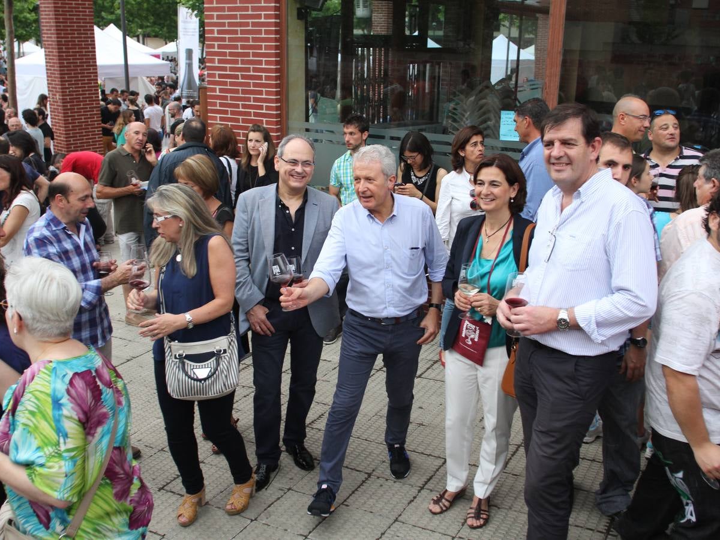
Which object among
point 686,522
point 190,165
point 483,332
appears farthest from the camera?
point 190,165

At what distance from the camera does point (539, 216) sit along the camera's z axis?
321cm

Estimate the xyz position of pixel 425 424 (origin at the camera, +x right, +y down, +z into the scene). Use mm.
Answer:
(475, 1126, 4936)

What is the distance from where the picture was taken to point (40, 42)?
5052 cm

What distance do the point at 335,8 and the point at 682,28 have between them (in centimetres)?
377

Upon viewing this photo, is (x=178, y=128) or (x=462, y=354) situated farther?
(x=178, y=128)

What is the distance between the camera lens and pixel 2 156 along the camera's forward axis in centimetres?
539

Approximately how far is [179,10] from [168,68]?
5.17 meters

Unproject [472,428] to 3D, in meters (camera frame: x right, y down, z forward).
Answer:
(0.64, 0.90, 3.85)

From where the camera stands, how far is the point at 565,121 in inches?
113

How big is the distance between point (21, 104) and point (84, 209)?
19017mm

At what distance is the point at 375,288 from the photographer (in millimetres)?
3803

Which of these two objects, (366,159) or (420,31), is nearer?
(366,159)

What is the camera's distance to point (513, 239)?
11.6ft

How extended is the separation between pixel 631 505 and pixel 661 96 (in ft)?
15.6

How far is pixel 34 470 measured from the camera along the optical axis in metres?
2.23

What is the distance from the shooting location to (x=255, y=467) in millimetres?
4321

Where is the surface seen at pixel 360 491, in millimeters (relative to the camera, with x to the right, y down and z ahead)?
(2, 1350, 4121)

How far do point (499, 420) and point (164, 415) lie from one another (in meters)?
1.83

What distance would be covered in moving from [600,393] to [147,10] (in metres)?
49.5

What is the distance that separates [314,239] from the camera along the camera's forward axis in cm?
417

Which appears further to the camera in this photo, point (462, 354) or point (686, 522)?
point (462, 354)

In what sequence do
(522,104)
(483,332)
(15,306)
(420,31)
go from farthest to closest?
(420,31) → (522,104) → (483,332) → (15,306)
